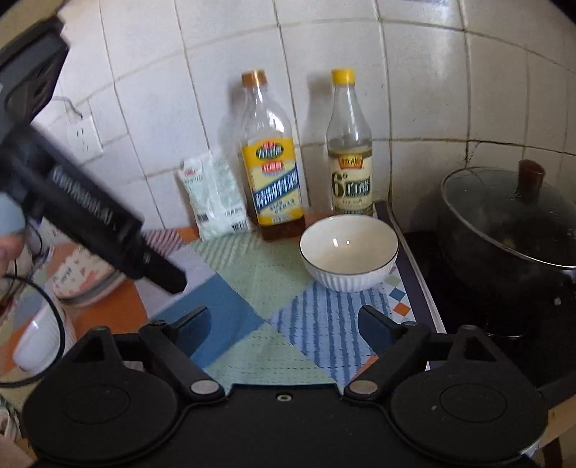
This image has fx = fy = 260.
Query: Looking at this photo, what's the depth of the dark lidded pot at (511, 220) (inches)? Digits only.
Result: 12.2
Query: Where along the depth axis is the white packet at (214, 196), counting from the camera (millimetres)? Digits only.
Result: 418
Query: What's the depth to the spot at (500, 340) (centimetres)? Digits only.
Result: 24.0
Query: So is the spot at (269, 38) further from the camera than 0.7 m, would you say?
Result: nope
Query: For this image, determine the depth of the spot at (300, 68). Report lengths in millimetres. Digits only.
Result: 329
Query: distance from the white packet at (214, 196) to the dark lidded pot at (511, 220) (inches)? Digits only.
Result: 19.4
